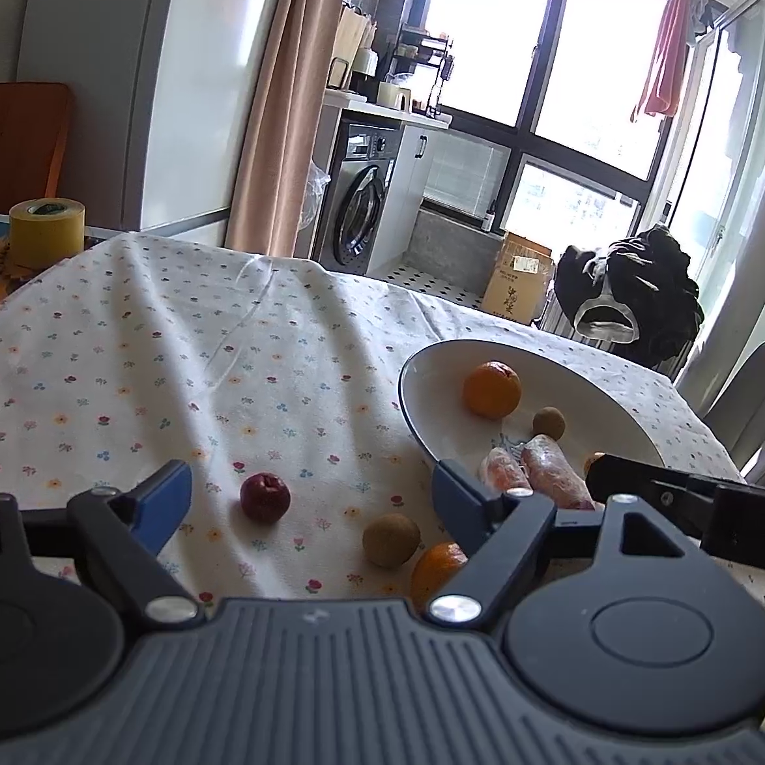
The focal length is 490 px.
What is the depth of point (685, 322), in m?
0.946
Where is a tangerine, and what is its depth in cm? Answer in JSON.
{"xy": [436, 569], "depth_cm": 18.8}
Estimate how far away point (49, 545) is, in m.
0.082
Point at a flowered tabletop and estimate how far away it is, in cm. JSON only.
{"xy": [110, 374], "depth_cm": 29.2}
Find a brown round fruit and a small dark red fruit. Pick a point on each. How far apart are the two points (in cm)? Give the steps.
Brown round fruit: pixel (390, 539), depth ~ 20.7 cm
Small dark red fruit: pixel (265, 497), depth ~ 22.0 cm
Gap across the image ~ 6.0 cm
Depth gap = 22.0 - 20.7 = 1.3 cm
Distance = sqrt(gap across the image**2 + depth gap**2) = sqrt(6.0**2 + 1.3**2) = 6.1 cm
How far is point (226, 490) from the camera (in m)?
0.231
